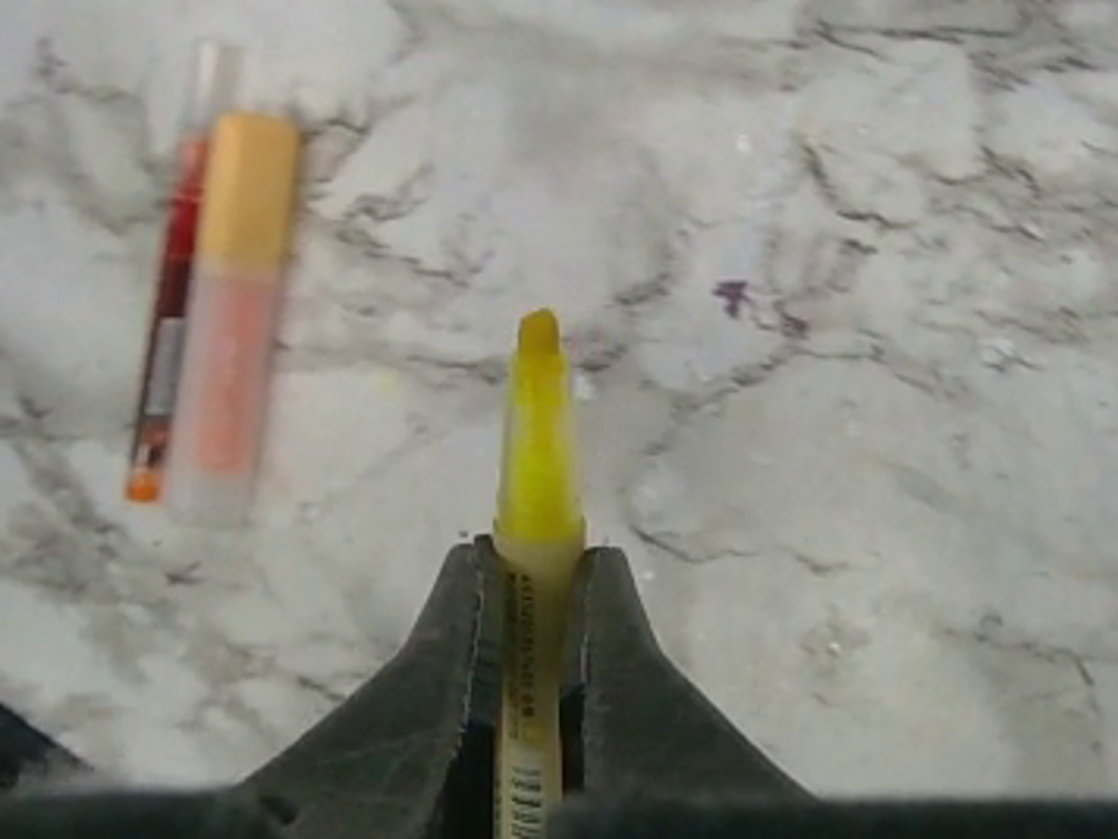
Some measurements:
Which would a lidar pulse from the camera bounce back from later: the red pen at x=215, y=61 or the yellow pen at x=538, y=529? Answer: the red pen
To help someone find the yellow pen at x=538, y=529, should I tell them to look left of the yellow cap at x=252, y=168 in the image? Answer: no
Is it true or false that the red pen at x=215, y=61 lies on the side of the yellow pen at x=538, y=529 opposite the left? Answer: false
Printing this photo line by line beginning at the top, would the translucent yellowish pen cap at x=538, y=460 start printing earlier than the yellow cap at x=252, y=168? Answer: no
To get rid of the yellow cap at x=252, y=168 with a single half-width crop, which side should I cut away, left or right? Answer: left
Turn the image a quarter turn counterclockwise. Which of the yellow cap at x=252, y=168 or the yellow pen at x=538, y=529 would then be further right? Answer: the yellow pen
